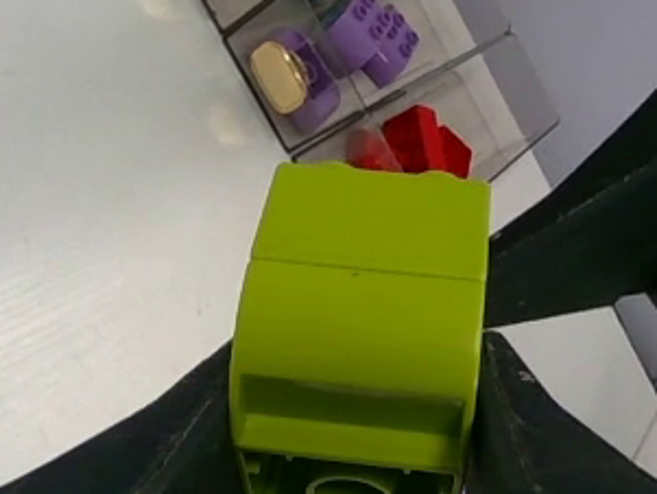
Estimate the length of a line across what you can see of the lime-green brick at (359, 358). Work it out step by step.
Real size ≈ 3.0 cm
Edges: (233, 344), (476, 371)
Apparent size = √((476 - 233)² + (371 - 344)²) = 244 px
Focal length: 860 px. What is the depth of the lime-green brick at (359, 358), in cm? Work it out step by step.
Depth = focal length × real size / apparent size = 860 × 3.0 / 244 = 10.6 cm
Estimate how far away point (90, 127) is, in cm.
41.1
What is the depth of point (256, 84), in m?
0.494
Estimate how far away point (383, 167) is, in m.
0.467
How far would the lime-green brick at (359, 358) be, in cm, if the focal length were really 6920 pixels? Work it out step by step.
Depth = focal length × real size / apparent size = 6920 × 3.0 / 244 = 85.1 cm
